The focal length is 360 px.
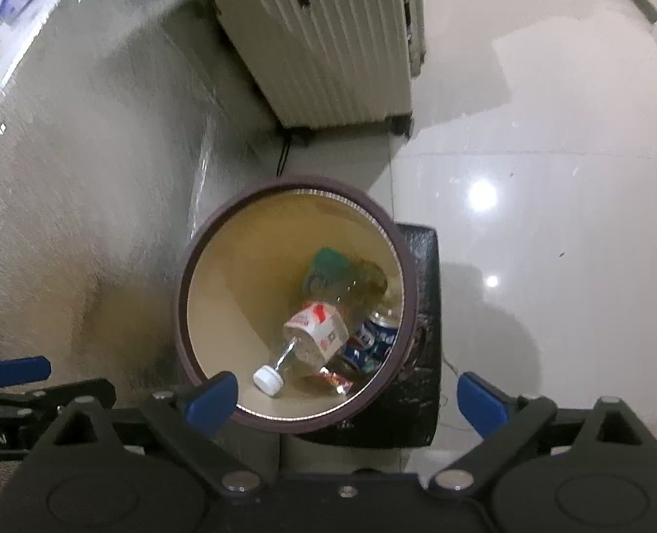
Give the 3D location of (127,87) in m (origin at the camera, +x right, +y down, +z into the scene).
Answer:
(-0.261, -0.233, 0.374)

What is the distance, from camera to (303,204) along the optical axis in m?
0.387

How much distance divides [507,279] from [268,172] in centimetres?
61.4

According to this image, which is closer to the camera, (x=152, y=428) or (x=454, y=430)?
(x=152, y=428)

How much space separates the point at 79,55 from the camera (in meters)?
0.284

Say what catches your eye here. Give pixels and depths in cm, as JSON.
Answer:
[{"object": "glossy pale tiled floor", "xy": [562, 192], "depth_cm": 76.4}]

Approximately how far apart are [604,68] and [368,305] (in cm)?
115.6

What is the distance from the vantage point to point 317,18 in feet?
1.826

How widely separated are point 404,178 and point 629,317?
26.41 inches

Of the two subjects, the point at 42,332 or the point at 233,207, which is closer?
the point at 42,332

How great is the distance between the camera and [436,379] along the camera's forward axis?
1.727 feet

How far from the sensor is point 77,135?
1.000 ft

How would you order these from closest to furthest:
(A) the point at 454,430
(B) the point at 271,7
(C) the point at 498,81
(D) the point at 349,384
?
(D) the point at 349,384 → (B) the point at 271,7 → (A) the point at 454,430 → (C) the point at 498,81

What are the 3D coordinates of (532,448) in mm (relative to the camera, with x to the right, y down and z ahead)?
(44, 40, 63)

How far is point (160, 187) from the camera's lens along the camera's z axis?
0.458 m

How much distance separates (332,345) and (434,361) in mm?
200

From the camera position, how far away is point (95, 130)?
332mm

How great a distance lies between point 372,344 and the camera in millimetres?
502
